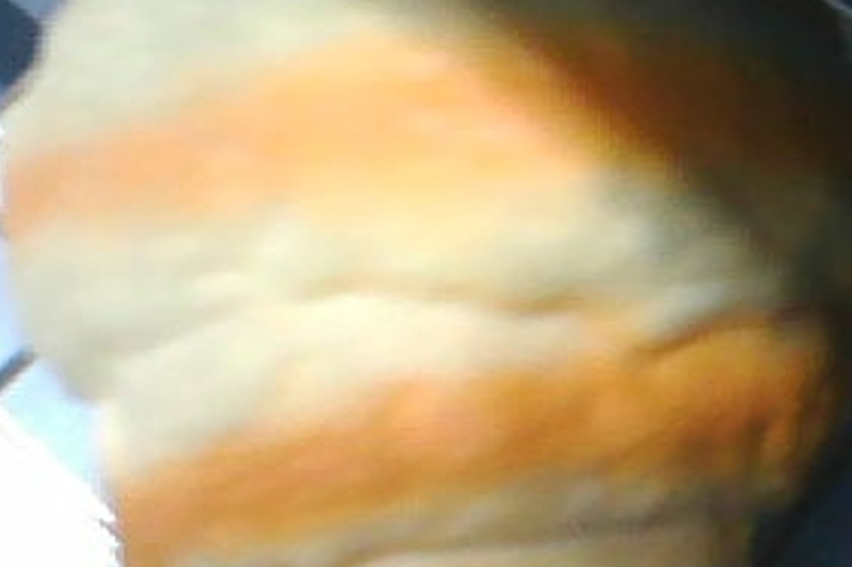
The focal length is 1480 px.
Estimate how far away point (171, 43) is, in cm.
11.7
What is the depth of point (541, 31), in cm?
11.2
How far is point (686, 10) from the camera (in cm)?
12.0
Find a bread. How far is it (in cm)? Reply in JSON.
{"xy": [422, 280], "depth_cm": 10.8}
